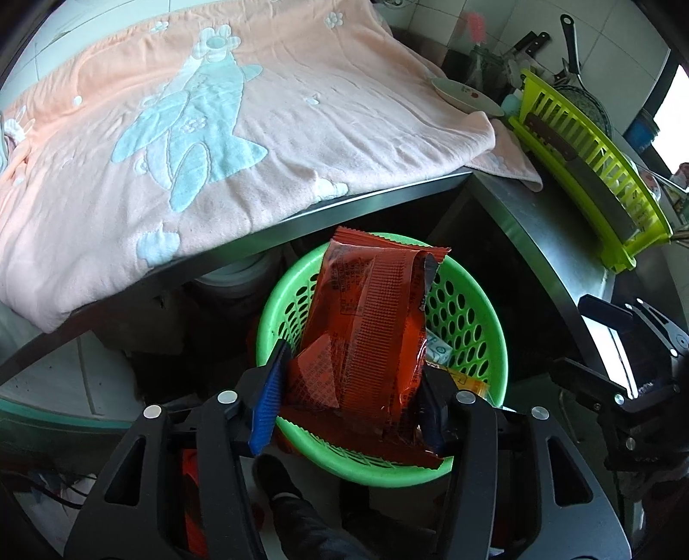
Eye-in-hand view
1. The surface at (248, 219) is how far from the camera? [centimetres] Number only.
18.2
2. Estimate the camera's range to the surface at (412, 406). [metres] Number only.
0.083
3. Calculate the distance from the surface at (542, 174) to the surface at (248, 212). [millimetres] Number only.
540
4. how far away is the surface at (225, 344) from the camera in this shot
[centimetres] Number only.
81.9
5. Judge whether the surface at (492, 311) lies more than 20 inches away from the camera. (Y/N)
N.
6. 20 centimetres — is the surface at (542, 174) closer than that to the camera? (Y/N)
N.
